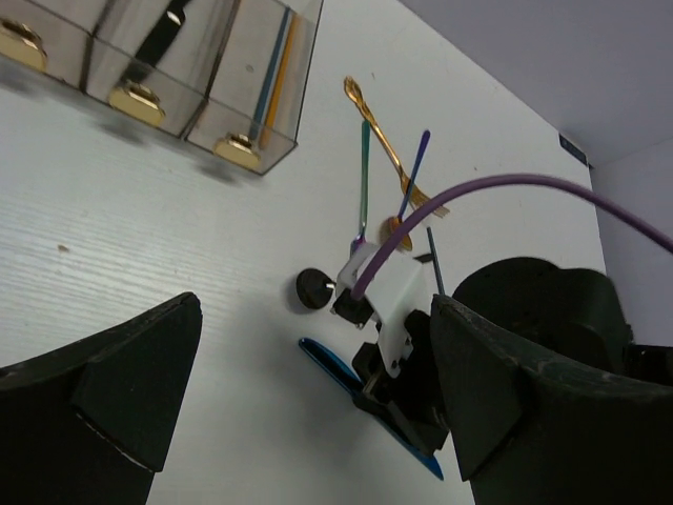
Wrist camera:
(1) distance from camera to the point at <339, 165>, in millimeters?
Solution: 453
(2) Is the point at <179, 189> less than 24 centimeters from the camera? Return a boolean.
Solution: False
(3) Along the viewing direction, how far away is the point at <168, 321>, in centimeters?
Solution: 12.1
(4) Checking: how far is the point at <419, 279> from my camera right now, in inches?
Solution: 10.7
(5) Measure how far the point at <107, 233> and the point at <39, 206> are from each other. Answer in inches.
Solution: 1.8
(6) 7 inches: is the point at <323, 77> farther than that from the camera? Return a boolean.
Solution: True
